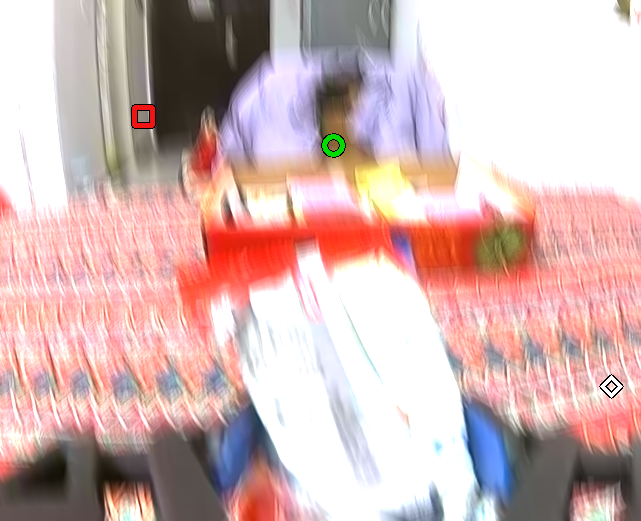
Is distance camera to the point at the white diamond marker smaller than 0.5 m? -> Yes
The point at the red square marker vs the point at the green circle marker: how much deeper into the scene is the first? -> Roughly 3.05 m farther from the camera.
